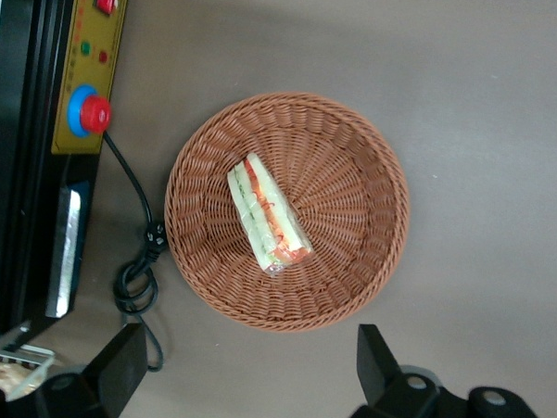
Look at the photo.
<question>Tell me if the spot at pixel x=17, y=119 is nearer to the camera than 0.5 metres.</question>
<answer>yes</answer>
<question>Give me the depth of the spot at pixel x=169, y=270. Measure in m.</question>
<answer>roughly 0.505 metres</answer>
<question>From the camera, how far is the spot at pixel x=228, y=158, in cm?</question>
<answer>roughly 46.3 centimetres</answer>
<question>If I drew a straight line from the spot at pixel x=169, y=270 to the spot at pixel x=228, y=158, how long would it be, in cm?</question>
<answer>roughly 18.0 centimetres</answer>
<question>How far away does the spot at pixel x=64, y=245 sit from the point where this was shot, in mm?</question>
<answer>roughly 392 millimetres</answer>
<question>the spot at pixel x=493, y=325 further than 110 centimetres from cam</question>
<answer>no</answer>
